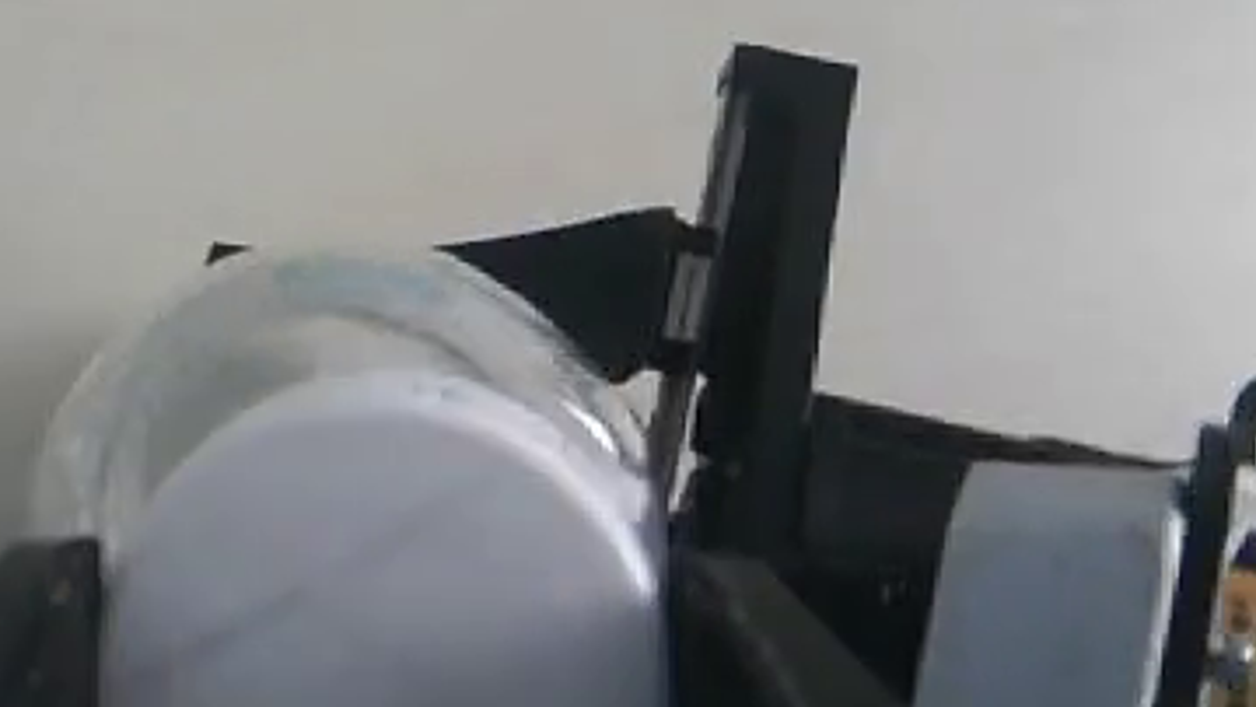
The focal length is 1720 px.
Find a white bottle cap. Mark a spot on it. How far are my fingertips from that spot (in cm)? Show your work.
Where the fingertips would meet: pixel (402, 680), depth ≈ 12.0 cm
White bottle cap: pixel (390, 628), depth ≈ 10.4 cm
Forward = object depth - fingertip depth = 10.4 - 12.0 = -1.6 cm
Right of the fingertips ≈ -0.1 cm
Down from the fingertips ≈ -0.7 cm
Straight-line distance = sqrt(forward^2 + right^2 + down^2) = sqrt((-1.6)^2 + (-0.1)^2 + (-0.7)^2) = 1.7 cm
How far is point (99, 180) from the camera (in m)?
0.34
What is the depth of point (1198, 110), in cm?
38.3
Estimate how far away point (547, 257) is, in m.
0.23
